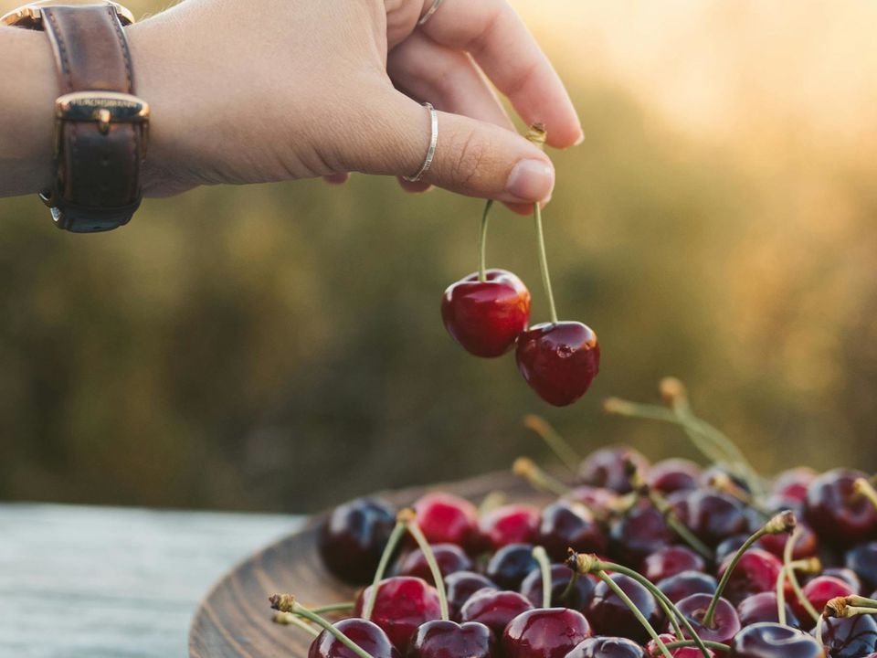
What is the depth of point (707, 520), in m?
0.47
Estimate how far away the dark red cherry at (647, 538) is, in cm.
46.1
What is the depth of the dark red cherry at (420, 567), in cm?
45.8
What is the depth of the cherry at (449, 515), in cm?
49.8
